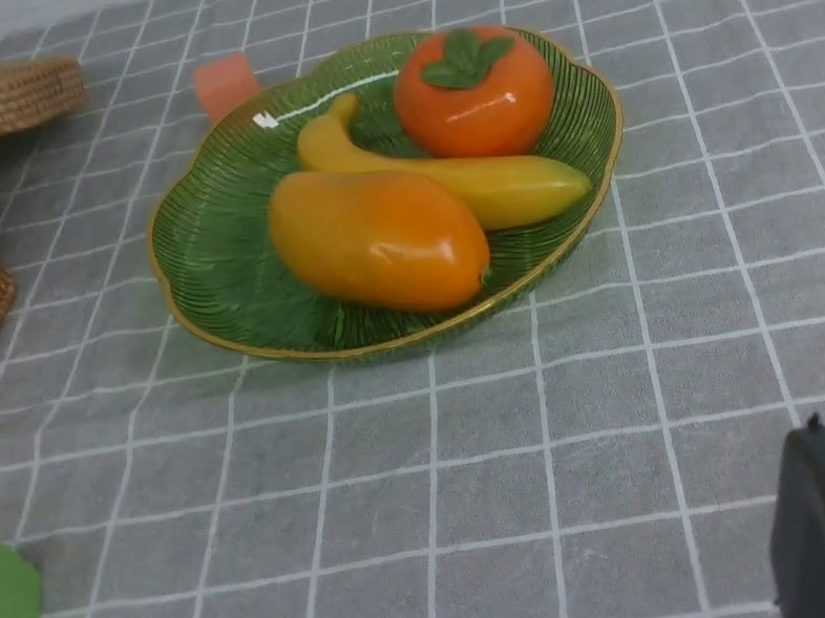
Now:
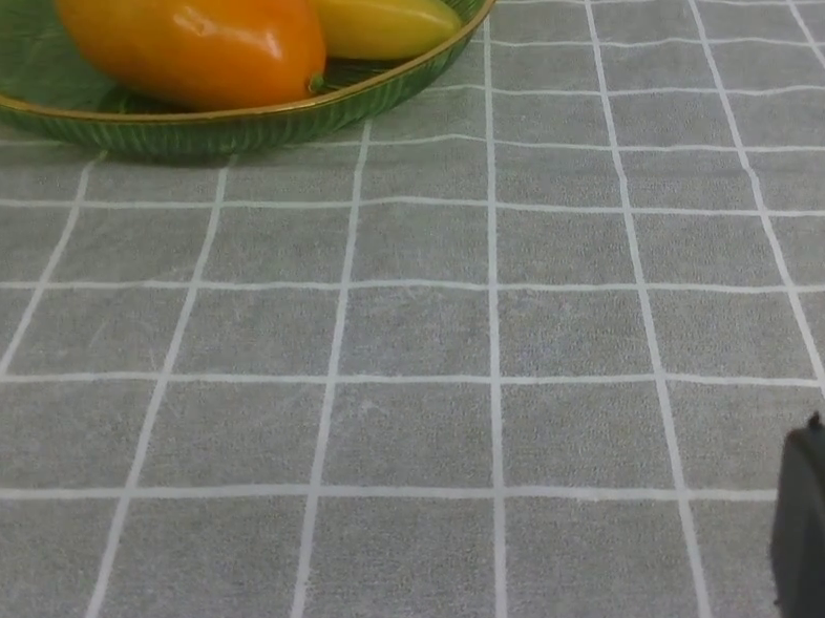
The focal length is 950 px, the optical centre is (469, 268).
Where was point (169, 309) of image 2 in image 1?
[420, 490]
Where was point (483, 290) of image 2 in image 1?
[657, 429]
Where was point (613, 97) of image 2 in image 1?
[732, 212]
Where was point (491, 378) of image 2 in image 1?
[680, 511]
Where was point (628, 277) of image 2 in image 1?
[776, 395]
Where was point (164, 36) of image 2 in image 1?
[365, 269]
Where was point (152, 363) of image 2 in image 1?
[420, 541]
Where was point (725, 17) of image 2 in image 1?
[820, 102]
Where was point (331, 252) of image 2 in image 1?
[529, 416]
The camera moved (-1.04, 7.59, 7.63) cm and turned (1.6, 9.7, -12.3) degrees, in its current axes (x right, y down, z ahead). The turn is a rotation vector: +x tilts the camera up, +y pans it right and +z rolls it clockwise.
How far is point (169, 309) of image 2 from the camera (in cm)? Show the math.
In image 1: (420, 490)
Lens distortion: small
Corrected for the turn = (420, 490) rotated by (-1.6, -9.7, 12.3) degrees = (205, 491)
Shift in y = 491 − 309 = 182 px
Pixels from centre = 491 − 268 = 223 px
Depth = (focal length × move down − pixels from centre × move ahead) / shift = (950 × 7.59 − 223 × 7.63) / 182 = (7210.5 − 1701.49) / 182 = 5509.01 / 182 = 30.3 cm
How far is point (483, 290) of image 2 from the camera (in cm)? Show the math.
In image 1: (657, 429)
Lens distortion: small
Corrected for the turn = (657, 429) rotated by (-1.6, -9.7, 12.3) degrees = (455, 473)
Shift in y = 473 − 290 = 183 px
Pixels from centre = 473 − 268 = 205 px
Depth = (focal length × move down − pixels from centre × move ahead) / shift = (950 × 7.59 − 205 × 7.63) / 183 = (7210.5 − 1564.15) / 183 = 5646.35 / 183 = 30.9 cm
